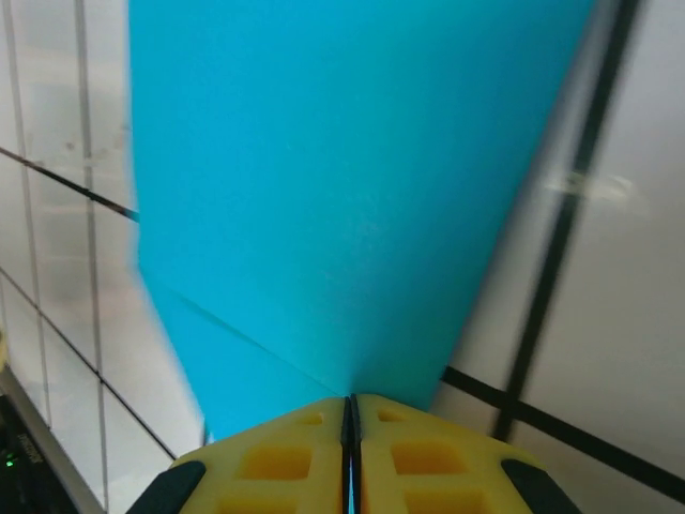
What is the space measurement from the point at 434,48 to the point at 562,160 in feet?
0.097

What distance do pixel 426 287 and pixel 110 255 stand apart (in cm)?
16.3

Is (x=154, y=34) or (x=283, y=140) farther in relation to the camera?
(x=154, y=34)

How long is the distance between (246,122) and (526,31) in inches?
2.71

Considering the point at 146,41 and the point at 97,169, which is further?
the point at 97,169

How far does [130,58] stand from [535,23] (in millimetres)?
141

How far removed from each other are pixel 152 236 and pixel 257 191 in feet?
0.224

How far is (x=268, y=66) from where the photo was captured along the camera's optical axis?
101mm

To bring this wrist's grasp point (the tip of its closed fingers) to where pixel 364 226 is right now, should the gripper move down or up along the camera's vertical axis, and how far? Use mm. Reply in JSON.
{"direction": "up", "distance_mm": 42}

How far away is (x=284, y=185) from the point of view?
10.5cm

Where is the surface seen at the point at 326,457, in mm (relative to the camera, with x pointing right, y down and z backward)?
(-2, 30, -64)

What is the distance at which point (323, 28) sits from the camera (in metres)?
0.088

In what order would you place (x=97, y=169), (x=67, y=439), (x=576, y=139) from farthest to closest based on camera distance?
(x=67, y=439) → (x=97, y=169) → (x=576, y=139)

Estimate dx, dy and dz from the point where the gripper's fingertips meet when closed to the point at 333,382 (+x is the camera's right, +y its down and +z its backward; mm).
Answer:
(-4, -4, -14)

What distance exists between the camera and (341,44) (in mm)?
86

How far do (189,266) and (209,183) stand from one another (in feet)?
0.108

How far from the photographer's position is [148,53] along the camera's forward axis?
0.135m

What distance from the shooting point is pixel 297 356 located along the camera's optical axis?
11.4cm

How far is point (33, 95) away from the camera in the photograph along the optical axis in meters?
0.227

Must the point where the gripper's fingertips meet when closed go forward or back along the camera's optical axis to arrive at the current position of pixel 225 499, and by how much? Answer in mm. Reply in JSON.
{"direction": "back", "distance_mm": 37}

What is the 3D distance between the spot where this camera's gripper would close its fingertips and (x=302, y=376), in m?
0.025

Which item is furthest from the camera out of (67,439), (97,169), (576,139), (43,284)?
(67,439)

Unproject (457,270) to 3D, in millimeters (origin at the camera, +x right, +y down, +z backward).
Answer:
(22, 2, -82)

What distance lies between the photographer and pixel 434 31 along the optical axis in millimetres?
74

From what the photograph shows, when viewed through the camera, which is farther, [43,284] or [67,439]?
[67,439]

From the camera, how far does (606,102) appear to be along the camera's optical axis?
6.3cm

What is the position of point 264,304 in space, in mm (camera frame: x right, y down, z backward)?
(-22, 12, -119)
